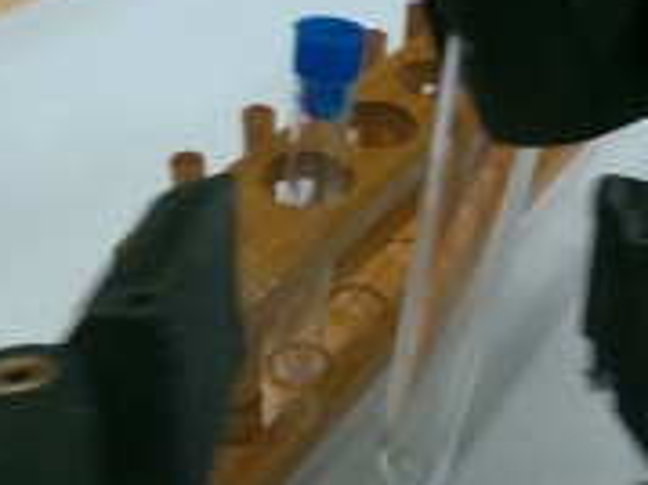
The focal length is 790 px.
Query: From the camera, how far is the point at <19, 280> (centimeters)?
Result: roughly 27.8 centimeters
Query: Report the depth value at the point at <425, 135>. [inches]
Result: roughly 8.1 inches
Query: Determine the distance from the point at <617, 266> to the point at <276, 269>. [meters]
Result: roughly 0.090 meters
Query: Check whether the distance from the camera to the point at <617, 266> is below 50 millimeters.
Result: no
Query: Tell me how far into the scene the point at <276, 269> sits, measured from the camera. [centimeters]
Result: roughly 16.9 centimeters
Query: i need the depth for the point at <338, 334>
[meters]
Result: roughly 0.248 meters
